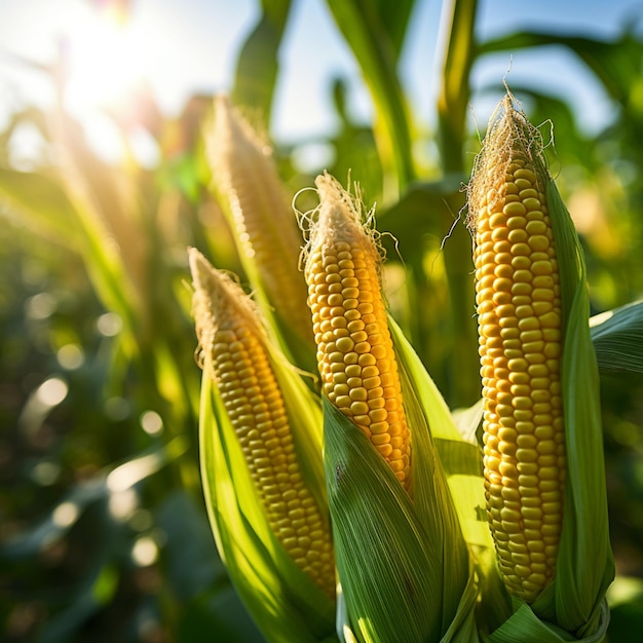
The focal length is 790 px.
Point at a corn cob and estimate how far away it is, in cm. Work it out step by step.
Location: (519, 355)
Opposite edges: (506, 101), (531, 598)
Apparent span = √((531 − 506)² + (598 − 101)²) = 498 px
Physical span ≈ 20.0 cm
Depth = focal length × physical span / apparent span = 790 × 20.0 / 498 = 31.7 cm
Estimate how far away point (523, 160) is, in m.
0.32
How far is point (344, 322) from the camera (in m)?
0.34
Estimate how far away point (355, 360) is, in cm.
33.5
